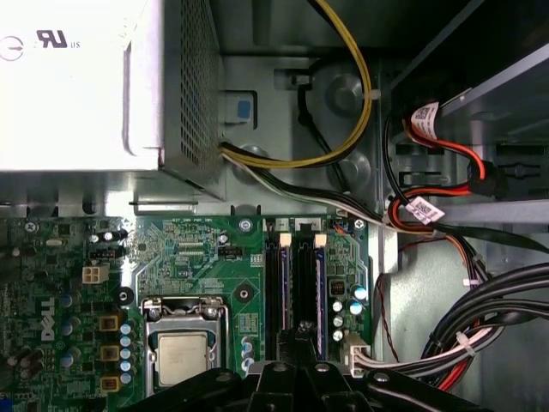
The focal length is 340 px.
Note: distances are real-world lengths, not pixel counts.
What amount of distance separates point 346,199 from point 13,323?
222mm

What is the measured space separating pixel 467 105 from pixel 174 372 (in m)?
0.215

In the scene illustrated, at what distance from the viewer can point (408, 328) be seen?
0.776 feet

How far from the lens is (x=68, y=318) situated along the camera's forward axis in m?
0.210

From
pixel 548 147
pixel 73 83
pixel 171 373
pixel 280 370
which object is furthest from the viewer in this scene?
pixel 548 147

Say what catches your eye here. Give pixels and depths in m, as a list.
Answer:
- motherboard [47, 330]: 0.209 m

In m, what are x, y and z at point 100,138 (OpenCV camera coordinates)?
(-0.038, -0.016, 0.074)

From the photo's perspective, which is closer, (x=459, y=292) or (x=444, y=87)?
(x=444, y=87)

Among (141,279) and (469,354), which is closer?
(469,354)

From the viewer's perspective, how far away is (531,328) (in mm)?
243

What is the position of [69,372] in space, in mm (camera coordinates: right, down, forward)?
(-128, 101, 208)

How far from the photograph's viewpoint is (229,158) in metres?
0.207

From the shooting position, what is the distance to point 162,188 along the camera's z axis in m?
0.121

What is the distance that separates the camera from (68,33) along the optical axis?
2.92 inches

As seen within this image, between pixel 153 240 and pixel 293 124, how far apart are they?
0.394ft

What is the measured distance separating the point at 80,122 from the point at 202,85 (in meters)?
0.068

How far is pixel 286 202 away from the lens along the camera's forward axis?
227mm

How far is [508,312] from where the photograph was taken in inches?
6.39
